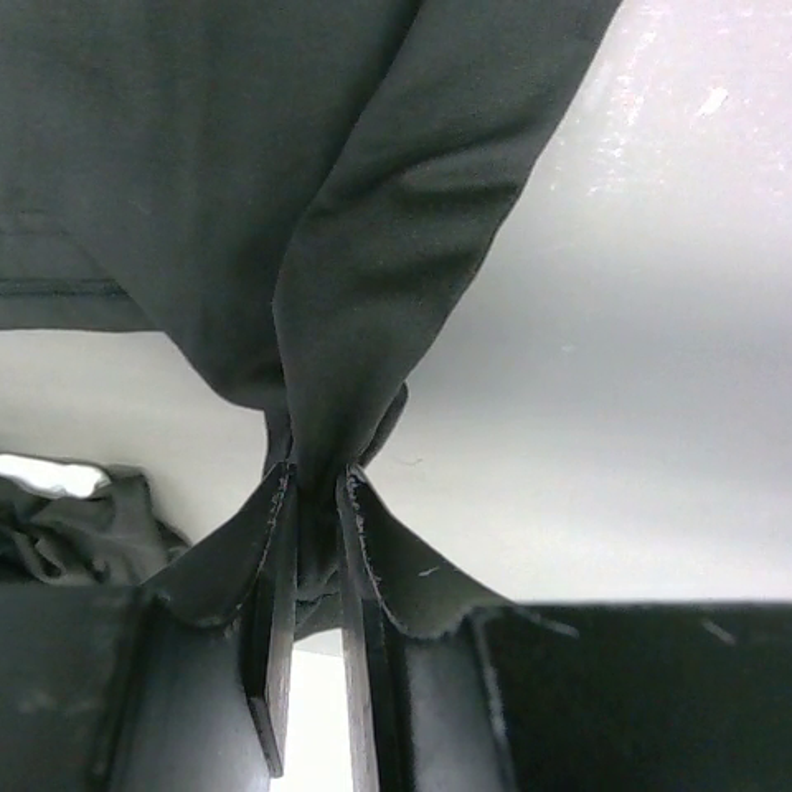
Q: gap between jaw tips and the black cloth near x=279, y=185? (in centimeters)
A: Around 6.9 cm, I'd say.
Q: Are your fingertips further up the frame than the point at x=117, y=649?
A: Yes.
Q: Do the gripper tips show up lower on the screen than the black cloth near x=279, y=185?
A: Yes.
